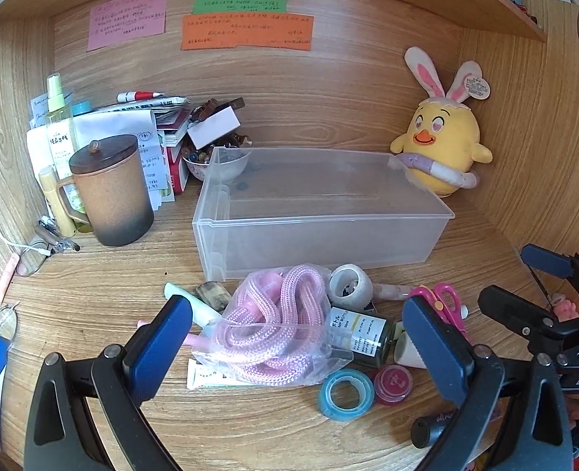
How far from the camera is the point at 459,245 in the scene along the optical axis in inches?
12.02

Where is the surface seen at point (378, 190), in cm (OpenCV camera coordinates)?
(14.0, -7.1, 37.9)

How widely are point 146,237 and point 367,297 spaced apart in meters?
0.26

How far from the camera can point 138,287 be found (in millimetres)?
222

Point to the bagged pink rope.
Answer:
(274, 326)

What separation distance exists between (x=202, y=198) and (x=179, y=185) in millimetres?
151

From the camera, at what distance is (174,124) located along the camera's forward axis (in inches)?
10.99

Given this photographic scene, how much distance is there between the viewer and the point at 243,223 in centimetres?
19.4

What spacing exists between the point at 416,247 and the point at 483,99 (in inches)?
12.83

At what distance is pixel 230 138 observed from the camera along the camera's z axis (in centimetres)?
35.8

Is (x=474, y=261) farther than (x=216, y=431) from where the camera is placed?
Yes

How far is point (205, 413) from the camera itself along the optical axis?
0.467ft

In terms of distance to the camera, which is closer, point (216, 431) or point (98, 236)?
point (216, 431)

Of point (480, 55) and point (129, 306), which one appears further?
point (480, 55)

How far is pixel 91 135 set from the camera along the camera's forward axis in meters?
0.22

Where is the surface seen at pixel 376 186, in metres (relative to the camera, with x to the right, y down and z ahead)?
(0.135, -0.076, 0.374)

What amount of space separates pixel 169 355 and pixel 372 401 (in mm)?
137

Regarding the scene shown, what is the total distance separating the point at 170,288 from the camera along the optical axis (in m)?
0.21
